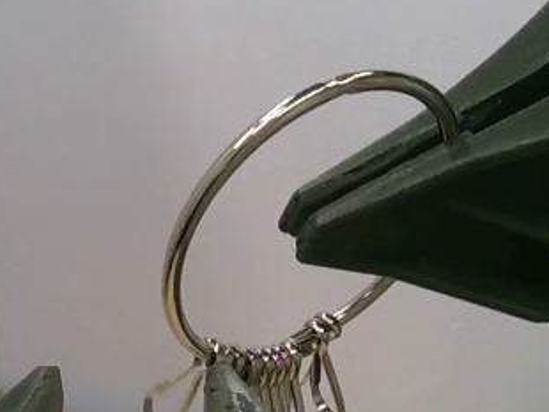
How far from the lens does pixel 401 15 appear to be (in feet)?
2.21

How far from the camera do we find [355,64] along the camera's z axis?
2.259ft

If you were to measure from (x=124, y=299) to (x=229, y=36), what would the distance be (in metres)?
0.33

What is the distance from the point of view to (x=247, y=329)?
2.553 feet

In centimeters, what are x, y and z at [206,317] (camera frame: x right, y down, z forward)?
(-7.9, 12.9, 78.8)

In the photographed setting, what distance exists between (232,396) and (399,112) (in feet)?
1.93

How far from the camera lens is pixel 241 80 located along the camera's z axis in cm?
71.7

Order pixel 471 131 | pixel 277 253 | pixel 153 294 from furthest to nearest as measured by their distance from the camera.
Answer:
pixel 153 294
pixel 277 253
pixel 471 131

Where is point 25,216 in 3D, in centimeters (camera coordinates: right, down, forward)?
(-30.9, 1.2, 82.5)

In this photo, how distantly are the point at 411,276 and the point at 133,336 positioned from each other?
2.229ft

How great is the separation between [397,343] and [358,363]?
0.157 ft

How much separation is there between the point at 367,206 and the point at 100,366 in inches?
29.34

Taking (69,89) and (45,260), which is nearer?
(69,89)

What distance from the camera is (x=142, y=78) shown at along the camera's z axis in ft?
2.44

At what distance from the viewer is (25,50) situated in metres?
0.77

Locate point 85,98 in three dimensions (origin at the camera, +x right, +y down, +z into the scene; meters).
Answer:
(-0.213, -0.122, 0.766)

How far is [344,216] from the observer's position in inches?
6.65

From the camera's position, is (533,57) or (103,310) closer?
(533,57)

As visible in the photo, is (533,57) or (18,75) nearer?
(533,57)

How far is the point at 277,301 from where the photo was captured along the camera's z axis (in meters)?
0.76

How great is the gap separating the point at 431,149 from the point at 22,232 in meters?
0.75

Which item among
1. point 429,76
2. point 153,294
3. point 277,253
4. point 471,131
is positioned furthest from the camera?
point 153,294

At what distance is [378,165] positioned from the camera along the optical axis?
178mm
